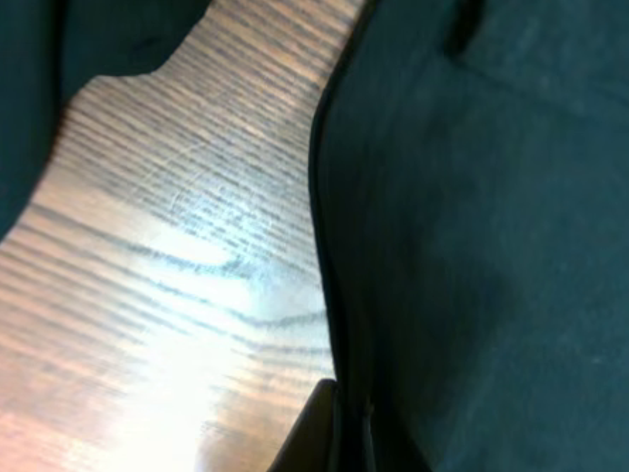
Q1. What depth does the camera see the surface at (265, 211) at? (Unit: centimeters)
A1. 14.6 centimeters

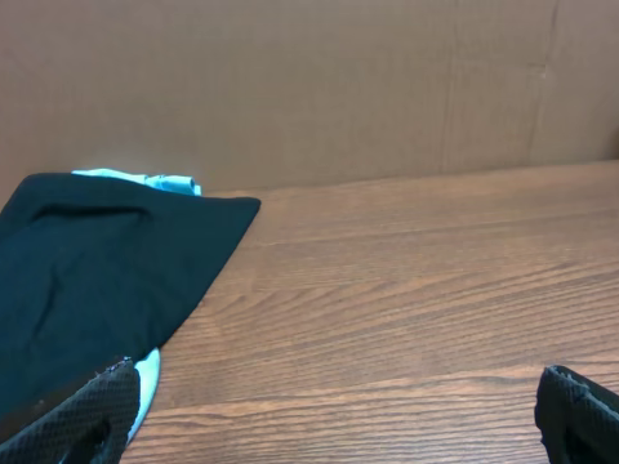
Q2. What depth does the camera see the surface at (275, 360) at? (Unit: centimeters)
A2. 32.6 centimeters

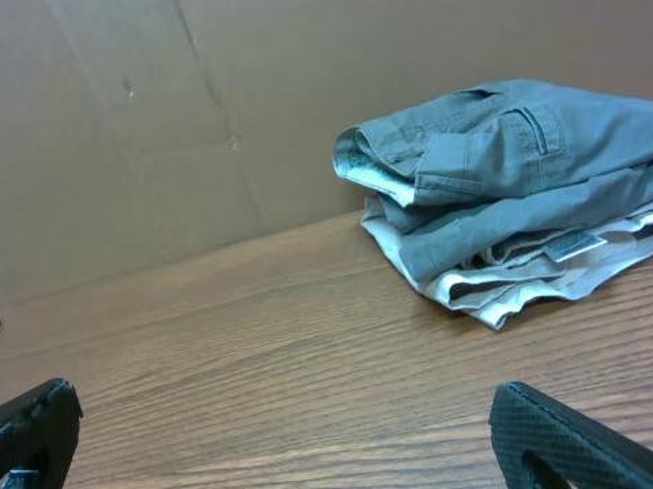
Q3. What depth does the camera see the surface at (410, 314) at? (Unit: centimeters)
A3. 40.4 centimeters

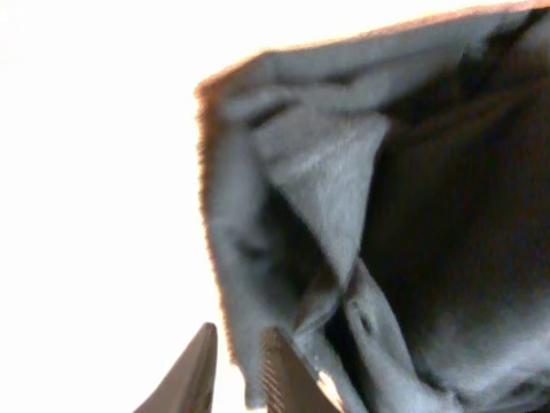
Q4. What depth does the camera see the surface at (444, 299) at? (Unit: centimeters)
A4. 15.1 centimeters

